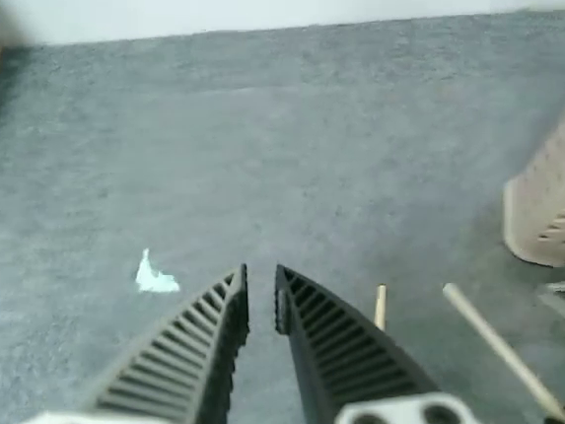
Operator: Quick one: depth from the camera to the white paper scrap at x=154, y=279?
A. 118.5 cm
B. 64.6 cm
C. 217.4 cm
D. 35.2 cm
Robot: D.
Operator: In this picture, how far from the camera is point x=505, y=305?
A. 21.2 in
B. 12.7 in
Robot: B.
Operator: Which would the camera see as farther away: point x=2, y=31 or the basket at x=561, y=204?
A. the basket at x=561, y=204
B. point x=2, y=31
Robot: B.
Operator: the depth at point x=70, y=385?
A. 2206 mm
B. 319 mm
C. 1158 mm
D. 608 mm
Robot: B.
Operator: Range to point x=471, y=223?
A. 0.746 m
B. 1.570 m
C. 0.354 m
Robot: C.
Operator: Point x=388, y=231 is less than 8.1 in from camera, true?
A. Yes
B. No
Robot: B.
